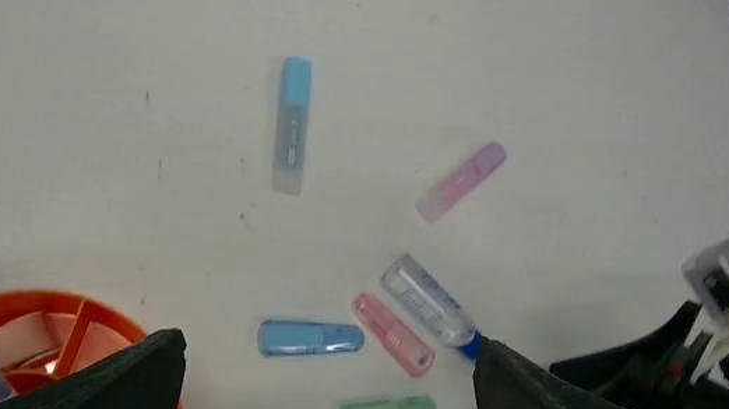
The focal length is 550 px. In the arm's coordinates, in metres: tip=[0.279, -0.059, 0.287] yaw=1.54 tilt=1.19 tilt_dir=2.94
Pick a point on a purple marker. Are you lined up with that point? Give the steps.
Purple marker: at (454, 187)
Spot straight below the gripper: (188, 402)
Offset right in the image ≈ 0.217 m
Offset up in the image ≈ 0.200 m
Image right, in the arm's axes = (cos(yaw), sin(yaw)) = (cos(1.54), sin(1.54)) = (0.031, 1.000)
Image up, in the arm's axes = (-sin(yaw), cos(yaw)) = (-1.000, 0.031)
Move = offset right × image right + offset up × image up = 0.217 × (0.031, 1.000) + 0.200 × (-1.000, 0.031) = (-0.193, 0.223) m
Target = tip + move = (0.279, -0.059) + (-0.193, 0.223) = (0.086, 0.164) m
Length of the move = √((-0.193)² + 0.223²) = 0.295 m
Lined up (within 0.02 m)? 0.295 ≥ 0.02, so no
